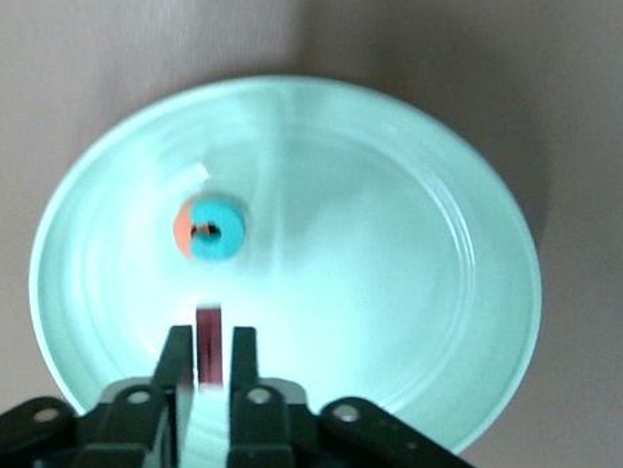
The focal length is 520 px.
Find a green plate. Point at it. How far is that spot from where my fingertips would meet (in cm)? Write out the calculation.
Where the fingertips would meet: at (211, 356), depth ≈ 16.4 cm
Green plate: at (383, 275), depth ≈ 21.1 cm
Ahead = object depth - fingertip depth = 21.1 - 16.4 = 4.7 cm
Right of the fingertips ≈ 6.7 cm
Down from the fingertips ≈ -1.5 cm
Straight-line distance = sqrt(ahead^2 + right^2 + down^2) = sqrt(4.7^2 + 6.7^2 + (-1.5)^2) = 8.3 cm
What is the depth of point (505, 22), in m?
0.182
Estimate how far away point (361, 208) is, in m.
0.202
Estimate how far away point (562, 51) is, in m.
0.184
